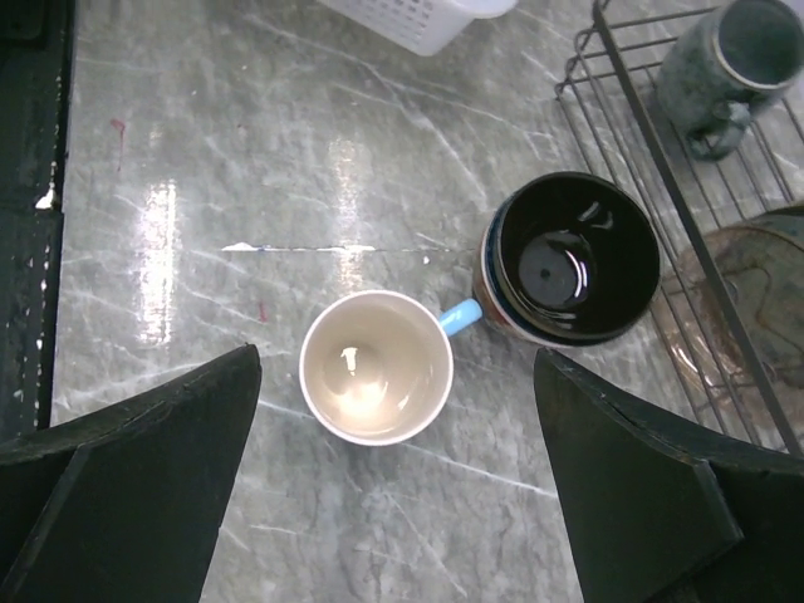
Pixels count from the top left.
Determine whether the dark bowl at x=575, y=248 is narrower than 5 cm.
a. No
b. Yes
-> a.
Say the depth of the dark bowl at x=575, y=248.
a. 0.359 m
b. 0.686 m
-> a.
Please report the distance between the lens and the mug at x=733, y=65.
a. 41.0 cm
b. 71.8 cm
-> a.
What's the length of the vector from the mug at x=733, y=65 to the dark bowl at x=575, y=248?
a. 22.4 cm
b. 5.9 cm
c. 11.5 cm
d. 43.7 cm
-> a.
